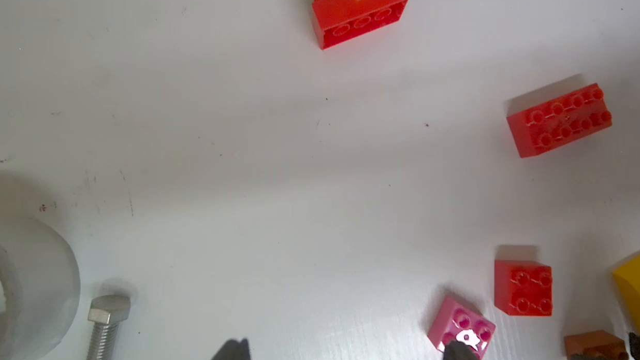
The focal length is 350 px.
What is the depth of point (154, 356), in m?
0.235
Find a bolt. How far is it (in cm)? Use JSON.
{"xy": [111, 306], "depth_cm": 22.1}
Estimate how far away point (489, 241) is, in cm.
25.8
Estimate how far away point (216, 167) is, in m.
0.248
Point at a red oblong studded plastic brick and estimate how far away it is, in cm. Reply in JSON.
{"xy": [566, 118], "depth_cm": 25.2}
